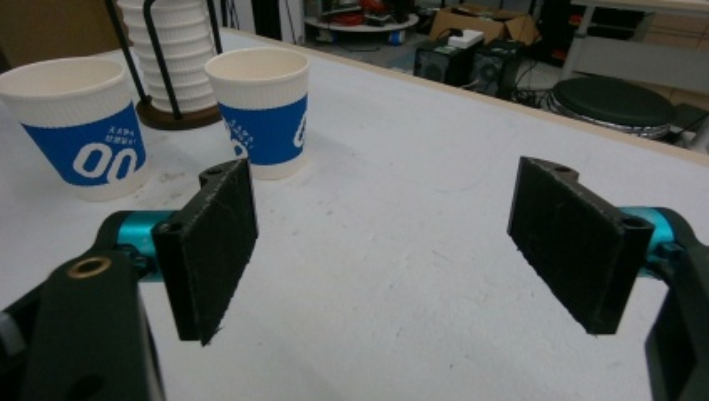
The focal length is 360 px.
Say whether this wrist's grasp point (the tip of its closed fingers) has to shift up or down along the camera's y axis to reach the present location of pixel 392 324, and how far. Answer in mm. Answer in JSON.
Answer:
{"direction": "down", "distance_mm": 62}

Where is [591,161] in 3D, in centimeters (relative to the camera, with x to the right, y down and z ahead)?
(22.7, -3.8, 34.4)

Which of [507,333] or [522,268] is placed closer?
[507,333]

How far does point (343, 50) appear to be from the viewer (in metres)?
2.969

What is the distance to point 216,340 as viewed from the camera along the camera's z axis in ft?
0.644

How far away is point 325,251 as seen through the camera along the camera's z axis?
9.78 inches

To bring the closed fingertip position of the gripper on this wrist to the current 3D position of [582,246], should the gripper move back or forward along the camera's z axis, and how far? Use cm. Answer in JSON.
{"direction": "back", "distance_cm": 3.0}

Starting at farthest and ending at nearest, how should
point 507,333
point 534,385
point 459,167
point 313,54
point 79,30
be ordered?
point 79,30
point 313,54
point 459,167
point 507,333
point 534,385

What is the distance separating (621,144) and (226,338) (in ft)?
1.338

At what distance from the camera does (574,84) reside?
1060mm

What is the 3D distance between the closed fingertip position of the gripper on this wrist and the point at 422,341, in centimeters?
11.3

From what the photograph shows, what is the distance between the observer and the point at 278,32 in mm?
1507

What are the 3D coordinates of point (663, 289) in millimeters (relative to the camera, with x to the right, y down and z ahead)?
(194, 56, 225)

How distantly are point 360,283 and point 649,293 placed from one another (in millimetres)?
180

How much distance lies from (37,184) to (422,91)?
0.416m

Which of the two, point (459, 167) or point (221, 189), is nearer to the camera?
point (221, 189)

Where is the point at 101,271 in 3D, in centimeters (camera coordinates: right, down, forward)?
(-4.5, 1.3, 6.4)

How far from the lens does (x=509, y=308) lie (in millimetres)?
214

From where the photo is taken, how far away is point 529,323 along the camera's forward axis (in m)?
0.206

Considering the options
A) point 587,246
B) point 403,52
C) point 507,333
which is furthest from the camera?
point 403,52

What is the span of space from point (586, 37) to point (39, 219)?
1.873 meters

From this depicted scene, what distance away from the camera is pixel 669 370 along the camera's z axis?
0.065 metres

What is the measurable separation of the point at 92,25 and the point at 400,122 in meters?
1.395

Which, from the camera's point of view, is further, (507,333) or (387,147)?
(387,147)

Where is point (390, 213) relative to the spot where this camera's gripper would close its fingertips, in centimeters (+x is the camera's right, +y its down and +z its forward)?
(1.9, 0.1, 16.8)

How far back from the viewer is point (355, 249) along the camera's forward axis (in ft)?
0.820

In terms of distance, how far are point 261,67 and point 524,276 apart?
0.263 metres
